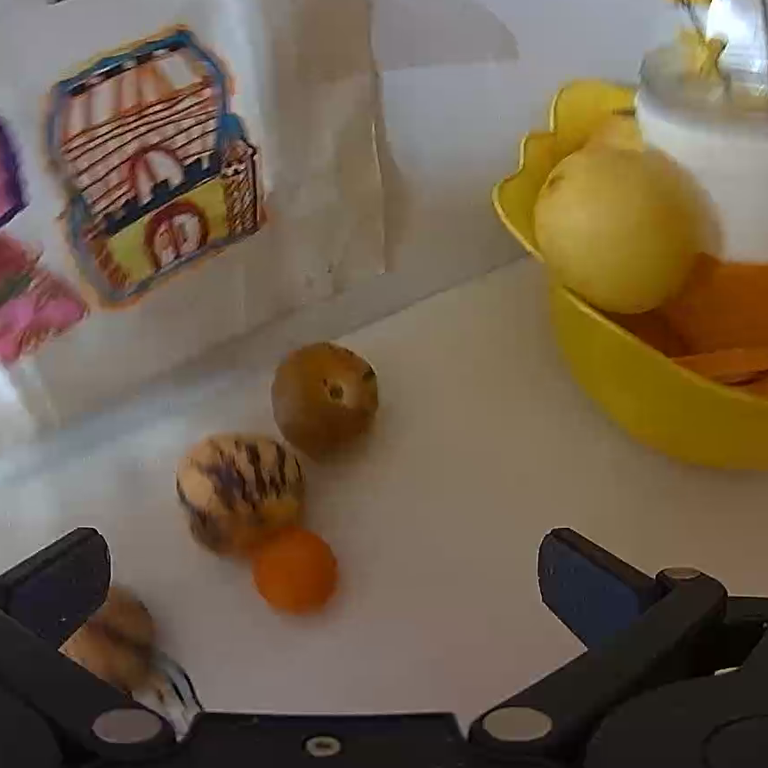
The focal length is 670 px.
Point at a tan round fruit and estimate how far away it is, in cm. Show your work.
Location: (323, 389)
Endpoints: (312, 344), (338, 450)
Apparent span = sqrt((338 - 312)^2 + (450 - 344)^2) = 109 px
True span: about 4.7 cm
Distance = focal length * true span / apparent span = 670 * 4.7 / 109 = 28.9 cm
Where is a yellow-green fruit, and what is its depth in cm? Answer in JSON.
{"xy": [615, 216], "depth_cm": 20.7}
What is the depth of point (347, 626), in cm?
25.3
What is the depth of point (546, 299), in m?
0.344
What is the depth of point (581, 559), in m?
0.108
